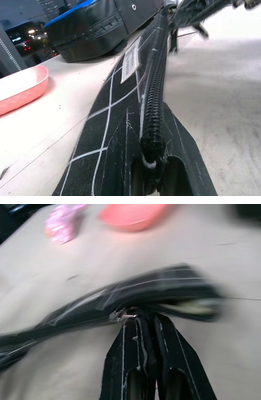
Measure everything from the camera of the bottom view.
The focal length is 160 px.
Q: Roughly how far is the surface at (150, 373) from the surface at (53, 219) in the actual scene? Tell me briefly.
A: roughly 43.5 cm
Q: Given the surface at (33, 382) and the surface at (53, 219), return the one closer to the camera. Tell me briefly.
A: Looks like the surface at (33, 382).
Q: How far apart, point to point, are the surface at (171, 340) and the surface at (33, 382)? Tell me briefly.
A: Somewhere around 20.0 cm.
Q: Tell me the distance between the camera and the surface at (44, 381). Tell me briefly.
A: 19.0 cm from the camera.
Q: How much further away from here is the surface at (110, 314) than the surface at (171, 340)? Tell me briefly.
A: Looks like 3.5 cm.
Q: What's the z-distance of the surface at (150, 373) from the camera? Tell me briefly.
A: The surface at (150, 373) sits about 6.0 cm away.
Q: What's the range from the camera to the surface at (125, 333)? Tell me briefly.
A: That's 7.1 cm.
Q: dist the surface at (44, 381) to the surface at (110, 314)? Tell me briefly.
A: Roughly 15.1 cm.
